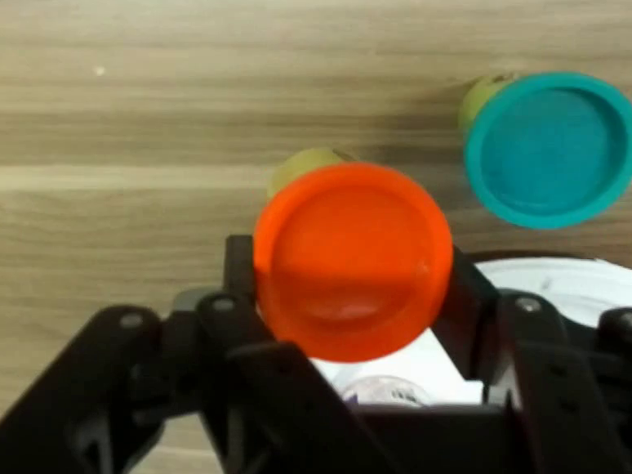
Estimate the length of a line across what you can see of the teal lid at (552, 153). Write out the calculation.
Physical size: about 5.1 cm
Edge pixels: (546, 72), (558, 228)
Apparent size = sqrt((558 - 546)^2 + (228 - 72)^2) = 156 px
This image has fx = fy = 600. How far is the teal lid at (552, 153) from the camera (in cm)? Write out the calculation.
Distance = focal length * physical size / apparent size = 600 * 5.1 / 156 = 19.6 cm
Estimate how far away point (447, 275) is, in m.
0.147
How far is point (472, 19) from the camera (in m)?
0.227
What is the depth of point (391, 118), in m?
0.245
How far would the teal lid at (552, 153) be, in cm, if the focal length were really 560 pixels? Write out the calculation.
Distance = focal length * physical size / apparent size = 560 * 5.1 / 156 = 18.3 cm
